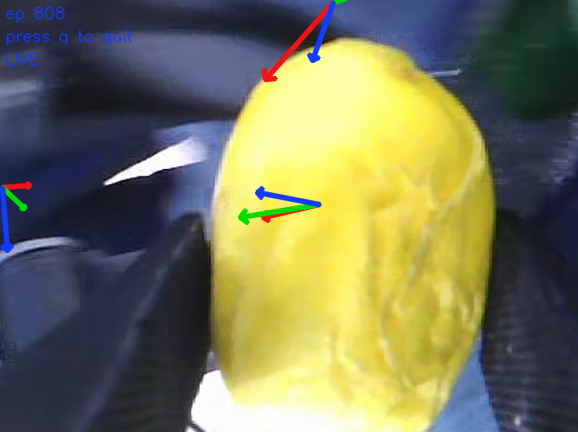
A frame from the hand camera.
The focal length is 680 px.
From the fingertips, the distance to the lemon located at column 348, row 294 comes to 2.7 centimetres.
